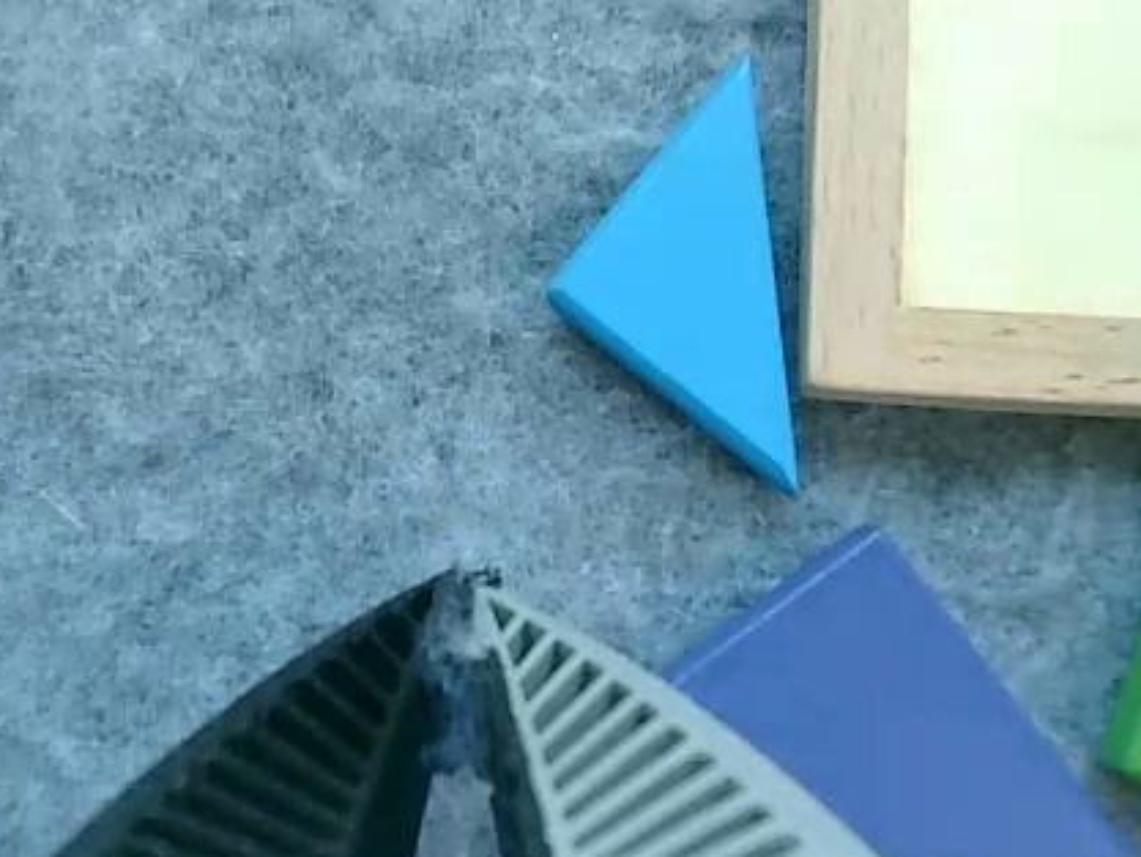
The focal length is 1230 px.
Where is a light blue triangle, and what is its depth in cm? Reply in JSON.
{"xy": [699, 280], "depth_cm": 12.7}
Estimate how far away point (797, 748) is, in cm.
11.9
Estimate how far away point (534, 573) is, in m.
0.134
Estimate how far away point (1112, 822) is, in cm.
11.6
